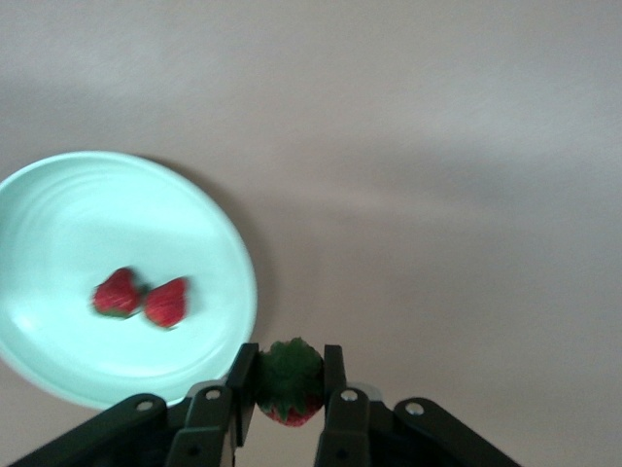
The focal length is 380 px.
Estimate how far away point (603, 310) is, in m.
0.312
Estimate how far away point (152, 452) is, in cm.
10.5
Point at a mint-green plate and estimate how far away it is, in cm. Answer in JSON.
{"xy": [58, 185], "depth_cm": 25.7}
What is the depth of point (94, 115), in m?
0.254
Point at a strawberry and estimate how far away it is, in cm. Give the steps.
Position in the image: (290, 381)
Edge pixels: (288, 341), (288, 425)
Span in the image = 425 - 341 = 84 px
Real span ≈ 3.2 cm
Depth = focal length · real span / span in the image = 380 · 3.2 / 84 = 14.5 cm
